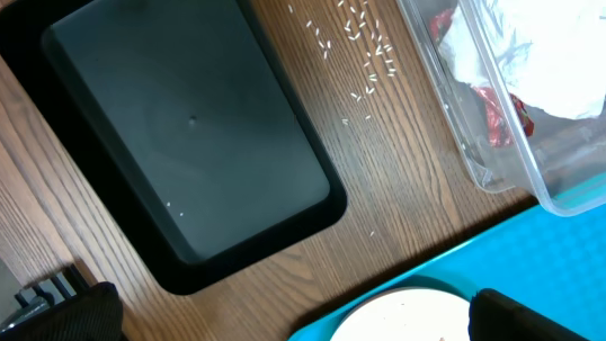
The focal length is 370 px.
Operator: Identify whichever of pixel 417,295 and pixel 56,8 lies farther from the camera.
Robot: Pixel 417,295
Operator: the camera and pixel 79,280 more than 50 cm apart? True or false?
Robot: False
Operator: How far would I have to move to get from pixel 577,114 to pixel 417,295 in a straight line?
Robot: 22.4 cm
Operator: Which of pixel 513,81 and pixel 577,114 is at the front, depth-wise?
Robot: Pixel 513,81
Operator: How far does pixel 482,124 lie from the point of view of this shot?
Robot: 33.6 cm
